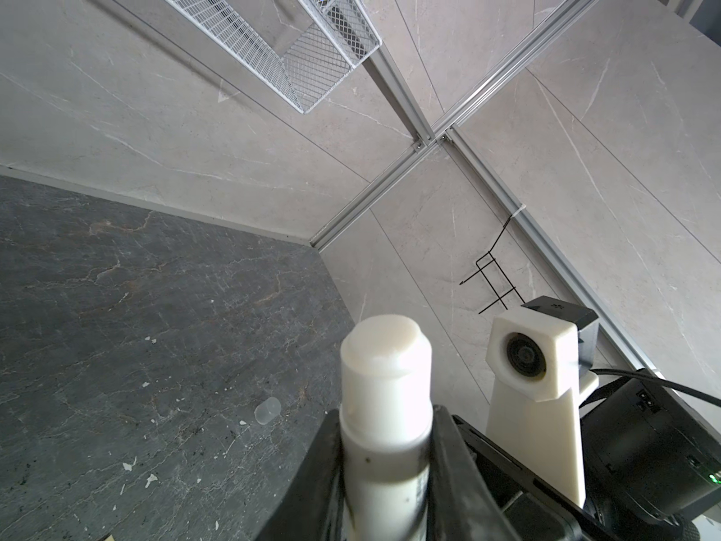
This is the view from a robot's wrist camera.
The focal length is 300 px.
Report the depth value at the glue stick at <384, 374>.
[1] 15cm
[2] 7cm

[2]

How much is the distance from the small translucent cap at <267, 409> to the glue stick at <384, 374>?
[1] 43cm
[2] 91cm

[1]

Let me know the depth of the small translucent cap at <267, 409>.
[1] 101cm
[2] 44cm
[3] 67cm

[2]

Looking at this photo, would you say point <240, 248> is nearer to the camera than point <49, 66>?
[1] Yes
[2] No

[2]

Which is closer: point <445, 45>, point <501, 141>?
[1] point <501, 141>
[2] point <445, 45>

[2]

Can you tell if point <595, 105> is closer to the camera than point <640, 524>?
[1] No
[2] Yes

[1]

